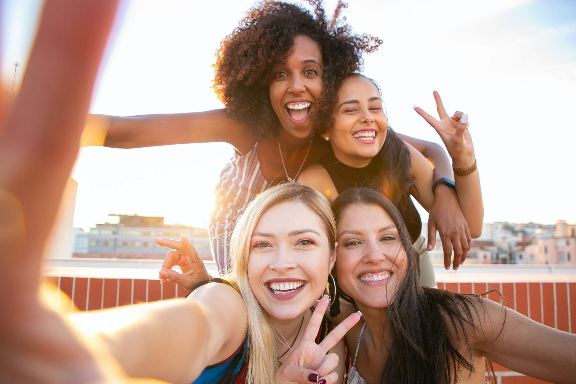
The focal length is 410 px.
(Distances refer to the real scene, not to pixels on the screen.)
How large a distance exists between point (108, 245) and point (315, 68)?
5647 cm

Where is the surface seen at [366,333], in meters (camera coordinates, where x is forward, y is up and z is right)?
(2.63, -0.91, 0.50)

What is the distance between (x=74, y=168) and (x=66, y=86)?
0.08 m

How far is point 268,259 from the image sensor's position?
90.3 inches

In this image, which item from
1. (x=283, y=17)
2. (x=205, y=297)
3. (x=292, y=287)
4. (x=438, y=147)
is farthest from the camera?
(x=438, y=147)

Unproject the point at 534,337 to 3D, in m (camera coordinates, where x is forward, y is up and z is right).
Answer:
(2.08, -0.74, 1.24)

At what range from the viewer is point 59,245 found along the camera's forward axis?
1.36ft

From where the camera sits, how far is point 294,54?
3.11 metres

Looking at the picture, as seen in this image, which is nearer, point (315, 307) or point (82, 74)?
point (82, 74)

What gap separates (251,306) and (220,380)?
388 mm

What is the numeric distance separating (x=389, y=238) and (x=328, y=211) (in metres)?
0.41

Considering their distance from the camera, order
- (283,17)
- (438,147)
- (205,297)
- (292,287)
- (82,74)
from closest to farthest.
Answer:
(82,74) → (205,297) → (292,287) → (283,17) → (438,147)

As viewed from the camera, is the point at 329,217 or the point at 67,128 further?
the point at 329,217

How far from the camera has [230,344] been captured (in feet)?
6.21

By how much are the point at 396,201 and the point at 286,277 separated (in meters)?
1.12

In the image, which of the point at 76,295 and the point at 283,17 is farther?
the point at 76,295

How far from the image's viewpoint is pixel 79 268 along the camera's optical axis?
5.19 metres

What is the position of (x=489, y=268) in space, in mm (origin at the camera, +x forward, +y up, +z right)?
(7910, -1468, 3855)

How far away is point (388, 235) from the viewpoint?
100 inches

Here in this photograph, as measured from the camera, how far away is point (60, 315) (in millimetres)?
460

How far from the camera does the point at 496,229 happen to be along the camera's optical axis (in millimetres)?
65250

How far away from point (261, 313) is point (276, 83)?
70.7 inches

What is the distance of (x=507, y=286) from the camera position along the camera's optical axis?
16.6 ft
